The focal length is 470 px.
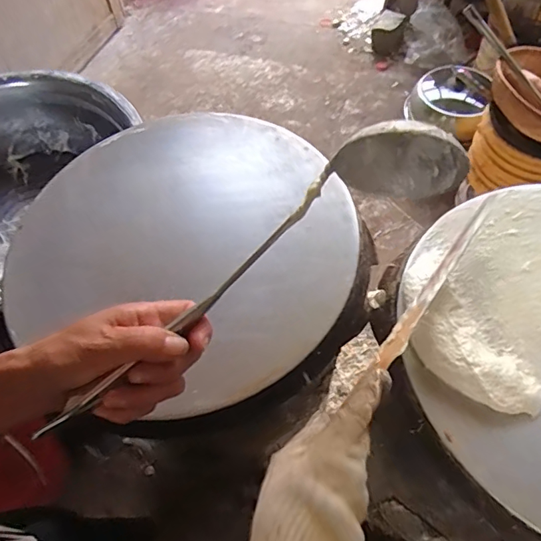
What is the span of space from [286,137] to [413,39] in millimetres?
1625

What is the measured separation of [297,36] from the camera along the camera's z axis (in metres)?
2.059

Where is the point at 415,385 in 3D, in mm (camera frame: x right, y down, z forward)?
(136, 108, 446)

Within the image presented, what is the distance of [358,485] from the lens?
338 mm

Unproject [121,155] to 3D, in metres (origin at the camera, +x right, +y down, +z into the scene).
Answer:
(-0.189, -0.146, 0.603)

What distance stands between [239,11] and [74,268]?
6.713 feet

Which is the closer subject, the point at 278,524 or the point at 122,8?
the point at 278,524

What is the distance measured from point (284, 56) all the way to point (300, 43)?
3.37 inches

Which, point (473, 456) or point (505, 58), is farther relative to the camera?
point (505, 58)

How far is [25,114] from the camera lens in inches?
38.70

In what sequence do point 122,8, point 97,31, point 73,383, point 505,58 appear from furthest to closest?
point 122,8, point 97,31, point 505,58, point 73,383

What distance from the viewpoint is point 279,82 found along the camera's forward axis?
1.933 metres

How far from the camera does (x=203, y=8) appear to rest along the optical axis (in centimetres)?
216.7

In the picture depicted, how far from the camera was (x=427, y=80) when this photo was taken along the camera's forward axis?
1.622m

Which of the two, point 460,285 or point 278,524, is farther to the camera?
point 460,285

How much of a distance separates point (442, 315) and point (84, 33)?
6.282 feet

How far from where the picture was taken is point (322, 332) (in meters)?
0.460

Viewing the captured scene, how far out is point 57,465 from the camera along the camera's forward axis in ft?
3.815

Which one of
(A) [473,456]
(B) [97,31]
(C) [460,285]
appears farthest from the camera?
(B) [97,31]

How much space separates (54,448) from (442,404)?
1049 mm

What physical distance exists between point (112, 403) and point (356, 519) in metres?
0.185

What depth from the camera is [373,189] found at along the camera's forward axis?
391 millimetres

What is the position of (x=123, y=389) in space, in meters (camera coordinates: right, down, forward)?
(-0.096, 0.077, 0.308)
